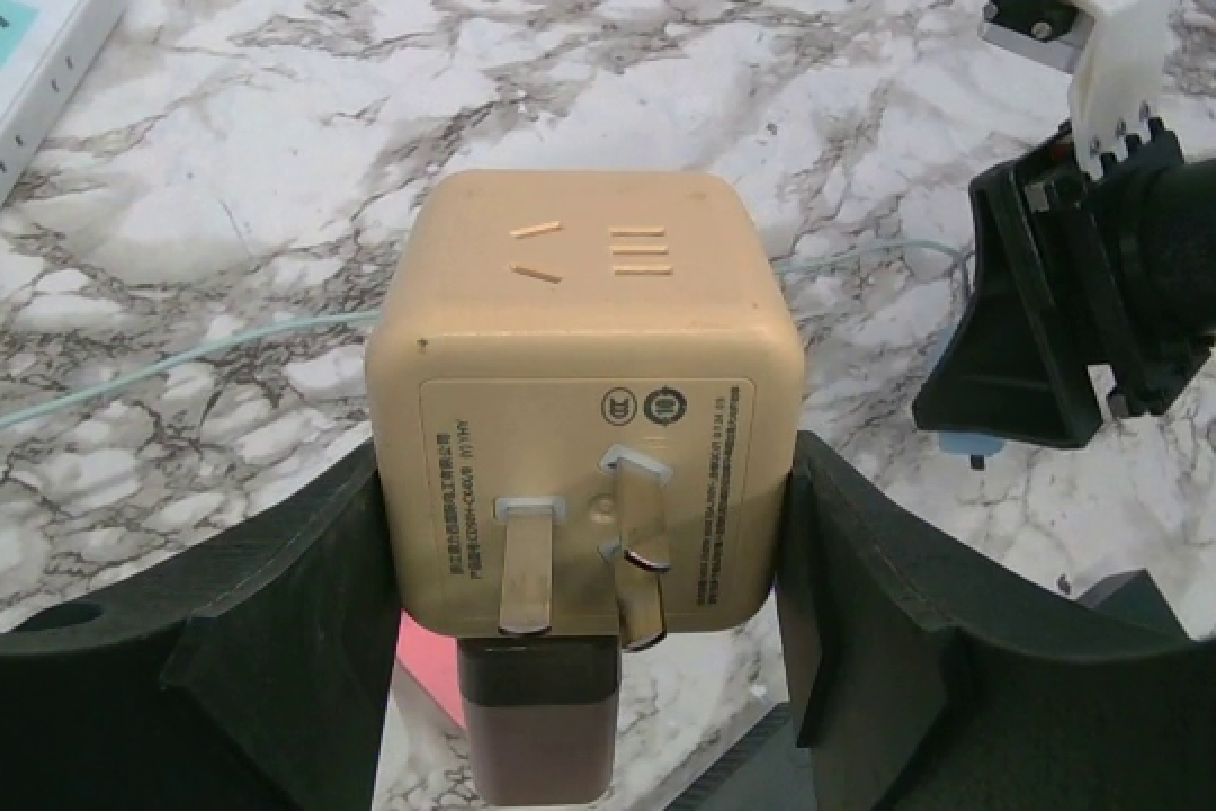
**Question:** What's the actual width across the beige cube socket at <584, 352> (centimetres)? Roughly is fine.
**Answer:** I'd estimate 5 centimetres.

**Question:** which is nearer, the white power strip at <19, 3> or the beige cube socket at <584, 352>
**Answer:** The beige cube socket, by the look of it.

